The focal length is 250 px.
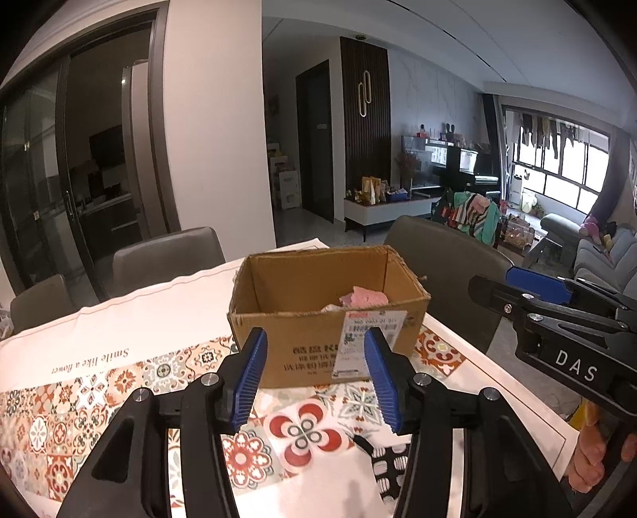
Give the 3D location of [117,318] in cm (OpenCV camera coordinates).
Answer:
(-50.0, 11.9, 46.1)

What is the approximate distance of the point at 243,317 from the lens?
251 mm

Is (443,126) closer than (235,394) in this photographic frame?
No

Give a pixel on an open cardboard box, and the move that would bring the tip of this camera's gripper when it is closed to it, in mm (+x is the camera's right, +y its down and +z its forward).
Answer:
[319,315], offset (4, 12, 125)

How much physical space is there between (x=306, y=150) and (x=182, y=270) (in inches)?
120.95

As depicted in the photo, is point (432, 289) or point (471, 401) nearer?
point (471, 401)

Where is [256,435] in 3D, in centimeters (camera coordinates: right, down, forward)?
(-7.8, 21.6, 26.3)

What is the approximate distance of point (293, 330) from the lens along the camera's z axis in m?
0.264

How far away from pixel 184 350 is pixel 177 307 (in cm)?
15.0

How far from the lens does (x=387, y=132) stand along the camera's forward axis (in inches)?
96.98

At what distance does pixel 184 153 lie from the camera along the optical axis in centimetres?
110.4

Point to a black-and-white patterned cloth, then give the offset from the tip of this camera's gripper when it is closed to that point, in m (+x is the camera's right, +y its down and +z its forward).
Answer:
(388, 464), offset (0.082, 0.182, 0.072)

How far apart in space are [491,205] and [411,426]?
1.382 m

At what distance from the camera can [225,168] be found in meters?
1.260

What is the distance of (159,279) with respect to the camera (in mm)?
613

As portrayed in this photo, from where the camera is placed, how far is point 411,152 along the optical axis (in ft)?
8.733

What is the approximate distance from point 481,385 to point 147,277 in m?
0.834

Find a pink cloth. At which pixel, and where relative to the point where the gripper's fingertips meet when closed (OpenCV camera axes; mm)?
(364, 297), offset (79, 7, 256)

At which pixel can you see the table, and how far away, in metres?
[172,309], 0.500 metres

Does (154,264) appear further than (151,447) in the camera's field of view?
Yes

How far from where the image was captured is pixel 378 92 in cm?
217.2
